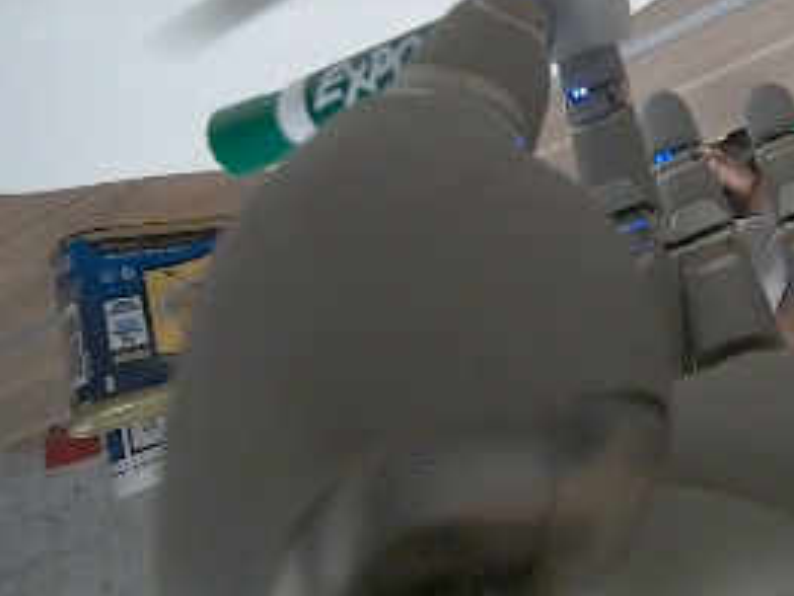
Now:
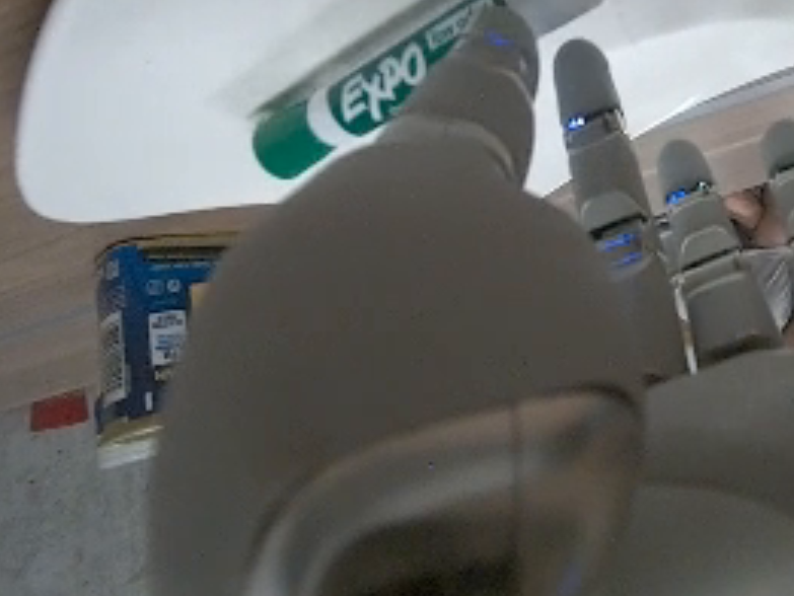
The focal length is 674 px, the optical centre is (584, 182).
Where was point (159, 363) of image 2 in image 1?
[118, 347]
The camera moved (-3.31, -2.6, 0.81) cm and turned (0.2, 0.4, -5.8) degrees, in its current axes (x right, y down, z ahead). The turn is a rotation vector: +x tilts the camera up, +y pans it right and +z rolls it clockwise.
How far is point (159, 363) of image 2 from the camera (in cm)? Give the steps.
In image 1: (118, 347)
Lens distortion: small, but non-square pixels can throw off triangulation
Depth by eye ≈ 31.0 cm
